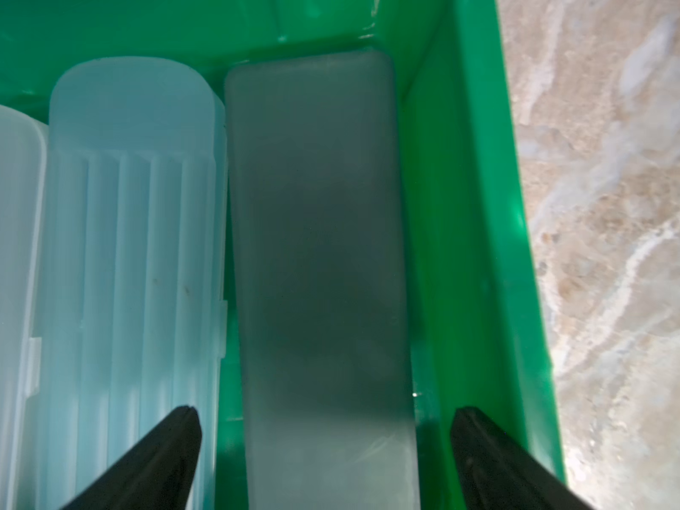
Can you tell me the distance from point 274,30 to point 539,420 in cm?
16.1

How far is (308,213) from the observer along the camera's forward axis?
0.113 m

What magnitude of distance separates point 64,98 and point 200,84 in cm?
6.3

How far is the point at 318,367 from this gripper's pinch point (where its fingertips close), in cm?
1.8

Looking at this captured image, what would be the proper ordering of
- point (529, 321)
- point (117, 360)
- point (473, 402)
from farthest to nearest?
point (117, 360), point (473, 402), point (529, 321)

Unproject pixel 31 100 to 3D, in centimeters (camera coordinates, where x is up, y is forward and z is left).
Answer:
(7.1, 13.3, 15.2)

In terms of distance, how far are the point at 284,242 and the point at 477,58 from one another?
8.2cm

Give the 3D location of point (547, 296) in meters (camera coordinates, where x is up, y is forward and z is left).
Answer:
(-0.018, 0.140, -0.097)

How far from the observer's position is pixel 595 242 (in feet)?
0.460

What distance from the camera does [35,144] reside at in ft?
0.428

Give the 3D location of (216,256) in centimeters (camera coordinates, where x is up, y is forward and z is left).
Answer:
(-0.1, 12.9, 5.7)

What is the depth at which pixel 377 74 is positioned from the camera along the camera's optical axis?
0.377 feet

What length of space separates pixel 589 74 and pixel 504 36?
4.3 centimetres

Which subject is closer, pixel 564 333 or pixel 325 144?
pixel 325 144

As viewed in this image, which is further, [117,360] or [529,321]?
[117,360]

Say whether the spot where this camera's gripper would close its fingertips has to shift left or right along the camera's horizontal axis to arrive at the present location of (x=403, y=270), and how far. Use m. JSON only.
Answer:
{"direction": "right", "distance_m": 0.029}

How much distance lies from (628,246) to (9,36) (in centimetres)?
27.5

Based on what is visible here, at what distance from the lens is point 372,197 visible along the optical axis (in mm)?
113

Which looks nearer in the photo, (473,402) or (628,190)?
(473,402)

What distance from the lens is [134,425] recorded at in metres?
0.122

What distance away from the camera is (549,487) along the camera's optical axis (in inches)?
2.48

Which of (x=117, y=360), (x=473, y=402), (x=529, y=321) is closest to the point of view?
(x=529, y=321)

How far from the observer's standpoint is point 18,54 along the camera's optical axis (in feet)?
0.364

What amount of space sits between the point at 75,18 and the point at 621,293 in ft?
0.838

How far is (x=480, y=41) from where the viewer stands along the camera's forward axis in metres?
0.081

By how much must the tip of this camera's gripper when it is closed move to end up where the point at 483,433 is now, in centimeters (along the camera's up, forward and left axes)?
(0.5, -1.4, -4.4)

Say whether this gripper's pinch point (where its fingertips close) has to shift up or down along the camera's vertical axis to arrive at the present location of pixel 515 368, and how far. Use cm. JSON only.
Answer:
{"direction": "up", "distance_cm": 2.3}
